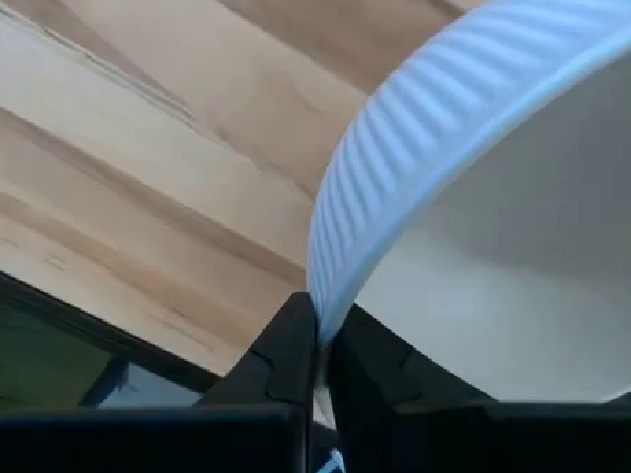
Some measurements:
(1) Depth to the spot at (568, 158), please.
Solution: I'd say 13.2 cm.
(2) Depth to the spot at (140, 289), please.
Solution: I'd say 24.9 cm.
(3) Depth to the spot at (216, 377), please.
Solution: I'd say 28.2 cm.
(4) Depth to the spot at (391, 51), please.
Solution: I'd say 18.3 cm.
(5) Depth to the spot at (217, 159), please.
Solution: I'd say 20.8 cm.
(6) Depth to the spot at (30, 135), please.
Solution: I'd say 20.4 cm.
